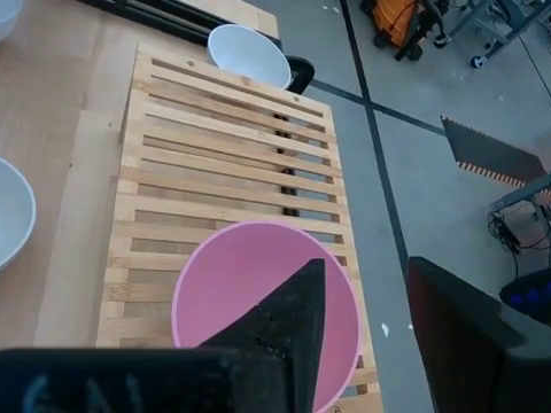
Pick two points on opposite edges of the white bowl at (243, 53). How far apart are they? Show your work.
Actual size ≈ 14.6 cm
Opposite edges: (208, 39), (288, 66)
Size in pixels = √((288 − 208)² + (66 − 39)²) = 84 px
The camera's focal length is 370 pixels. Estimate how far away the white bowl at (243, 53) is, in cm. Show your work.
Distance from the camera = focal length × actual size / size in pixels = 370 × 14.6 / 84 = 64.3 cm
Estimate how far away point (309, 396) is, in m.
0.078
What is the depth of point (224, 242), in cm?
28.0
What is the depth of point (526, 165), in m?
3.366
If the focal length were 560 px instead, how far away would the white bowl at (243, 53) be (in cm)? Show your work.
Distance from the camera = focal length × actual size / size in pixels = 560 × 14.6 / 84 = 97.3 cm
